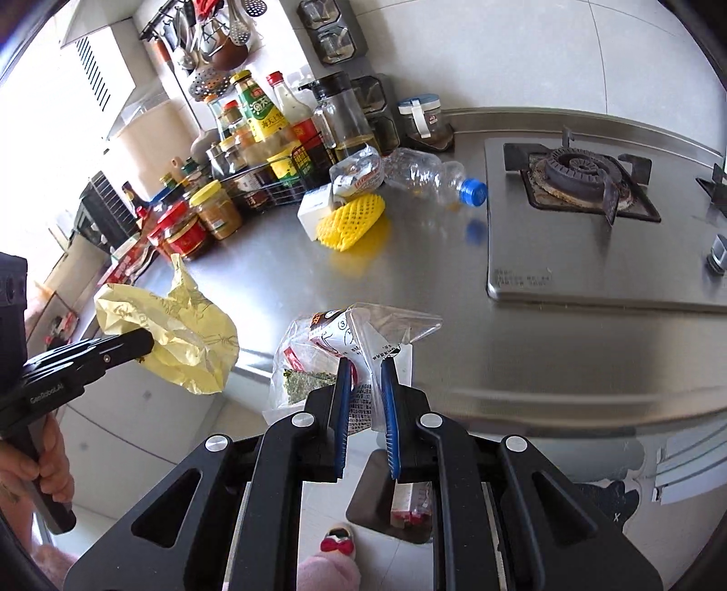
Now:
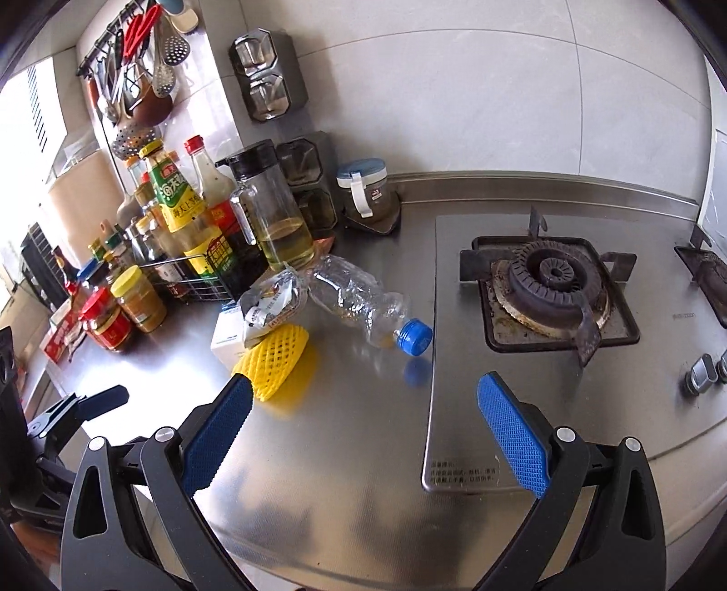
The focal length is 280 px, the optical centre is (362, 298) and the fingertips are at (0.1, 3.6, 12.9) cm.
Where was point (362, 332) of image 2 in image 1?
[430, 196]
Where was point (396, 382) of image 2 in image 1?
[460, 241]
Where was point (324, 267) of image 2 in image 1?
[397, 157]
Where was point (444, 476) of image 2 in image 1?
[507, 280]
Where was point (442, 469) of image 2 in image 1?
[504, 275]
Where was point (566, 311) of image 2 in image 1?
[593, 189]
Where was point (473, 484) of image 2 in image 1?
[532, 287]
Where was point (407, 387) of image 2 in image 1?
[469, 243]
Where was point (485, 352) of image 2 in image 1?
[529, 208]
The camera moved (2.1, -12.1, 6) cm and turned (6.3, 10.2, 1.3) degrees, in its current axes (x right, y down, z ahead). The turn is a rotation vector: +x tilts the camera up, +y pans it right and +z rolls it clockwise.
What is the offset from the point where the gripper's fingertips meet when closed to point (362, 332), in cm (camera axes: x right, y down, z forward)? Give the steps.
In image 1: (430, 196)
Lens distortion: small
Without the rotation = (430, 196) rotated by (-6.3, -10.2, -1.3) degrees = (376, 231)
Parallax in y = 231 - 332 = -101 px
Pixels from centre = 231 - 298 = -67 px
Depth = (focal length × move down - pixels from centre × move ahead) / parallax = (280 × (-12.1) - (-67) × 6) / (-101) = (-3388 - (-402)) / (-101) = -2986 / (-101) = 29.6 cm
Right of the camera = (x - centre x) × depth / focal length = (362 - 362) × 29.6 / 280 = 0.0 cm
Down from the camera = (y - centre y) × depth / focal length = (332 - 298) × 29.6 / 280 = 3.6 cm
Offset = (right, down, depth) - fingertips = (0.0, 3.6, 29.6) - (0.1, 3.6, 12.9) = (-0.1, 0.0, 16.7) cm
Would the fingertips close on that exact spot? no
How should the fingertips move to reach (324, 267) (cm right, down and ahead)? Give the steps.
In image 1: (397, 157)
Lens distortion: too large to triangulate
Depth by eye ≈ 30.3 cm
Right of the camera = (x - centre x) × depth / focal length = (324 - 362) × 30.3 / 280 = -4.1 cm
Down from the camera = (y - centre y) × depth / focal length = (267 - 298) × 30.3 / 280 = -3.4 cm
Offset = (right, down, depth) - fingertips = (-4.1, -3.4, 30.3) - (0.1, 3.6, 12.9) = (-4.2, -7.0, 17.4) cm
Would the fingertips close on that exact spot? no
